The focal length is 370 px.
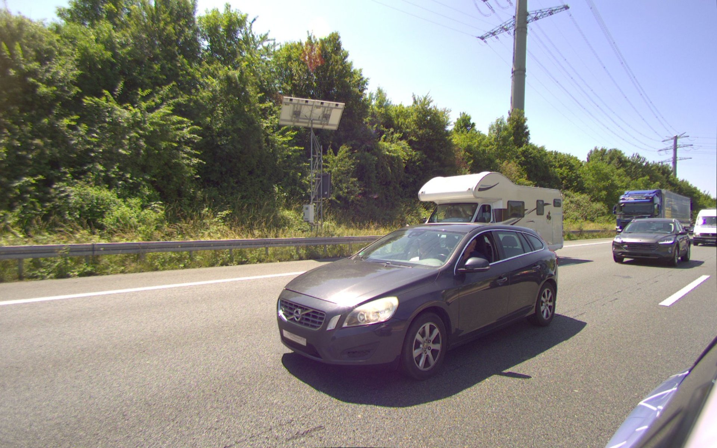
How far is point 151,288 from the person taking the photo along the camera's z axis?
783 cm

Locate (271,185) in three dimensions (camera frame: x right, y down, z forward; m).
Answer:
(-4.33, -1.72, 19.61)

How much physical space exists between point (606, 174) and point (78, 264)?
6382 cm

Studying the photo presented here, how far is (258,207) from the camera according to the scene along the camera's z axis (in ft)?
59.8

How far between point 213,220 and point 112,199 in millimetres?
3730

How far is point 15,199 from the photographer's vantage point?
37.4 feet

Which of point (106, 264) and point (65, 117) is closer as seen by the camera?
point (106, 264)

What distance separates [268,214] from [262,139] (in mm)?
4550

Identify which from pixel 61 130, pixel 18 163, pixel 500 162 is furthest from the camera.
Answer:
pixel 500 162

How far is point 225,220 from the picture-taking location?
1614cm

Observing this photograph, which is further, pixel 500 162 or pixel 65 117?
pixel 500 162

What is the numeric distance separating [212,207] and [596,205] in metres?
49.2

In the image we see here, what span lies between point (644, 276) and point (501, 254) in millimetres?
8195

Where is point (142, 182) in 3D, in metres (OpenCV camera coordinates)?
(-7.92, -1.36, 13.90)

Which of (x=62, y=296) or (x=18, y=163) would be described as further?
(x=18, y=163)

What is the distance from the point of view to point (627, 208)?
2914 centimetres

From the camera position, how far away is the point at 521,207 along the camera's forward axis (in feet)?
45.7

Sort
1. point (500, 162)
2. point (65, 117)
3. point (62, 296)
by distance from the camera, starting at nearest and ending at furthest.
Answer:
point (62, 296) → point (65, 117) → point (500, 162)

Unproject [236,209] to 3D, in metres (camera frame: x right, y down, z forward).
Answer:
(-5.45, -0.46, 17.30)

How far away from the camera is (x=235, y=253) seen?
12936 mm

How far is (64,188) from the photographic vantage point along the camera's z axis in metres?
11.7

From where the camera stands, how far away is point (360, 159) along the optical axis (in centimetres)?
2294

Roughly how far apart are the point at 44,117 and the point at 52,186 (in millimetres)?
3409
